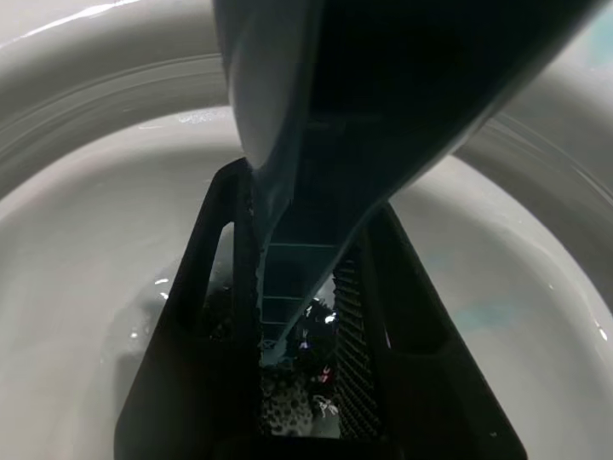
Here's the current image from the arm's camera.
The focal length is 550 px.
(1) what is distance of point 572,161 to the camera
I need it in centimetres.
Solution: ~16.6 cm.
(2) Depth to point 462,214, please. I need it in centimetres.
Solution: ~20.5 cm.
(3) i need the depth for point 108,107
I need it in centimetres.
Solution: ~15.3 cm.
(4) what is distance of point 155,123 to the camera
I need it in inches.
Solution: ~6.8 in.
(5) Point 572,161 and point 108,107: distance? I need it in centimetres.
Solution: ~13.6 cm.
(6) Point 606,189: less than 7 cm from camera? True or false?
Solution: False.
